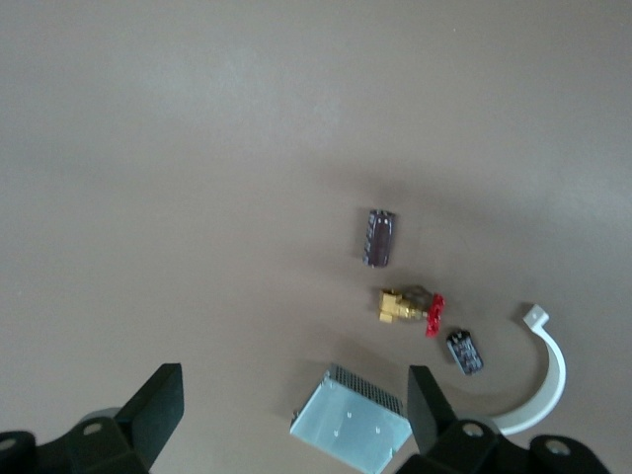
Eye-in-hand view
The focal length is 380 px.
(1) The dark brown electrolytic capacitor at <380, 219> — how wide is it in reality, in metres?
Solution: About 0.028 metres, judging by the image.
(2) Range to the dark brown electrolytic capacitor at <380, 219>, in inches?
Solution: Estimated at 16.9 inches.
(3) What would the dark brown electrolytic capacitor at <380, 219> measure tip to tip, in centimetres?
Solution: Roughly 6.5 centimetres at its longest.
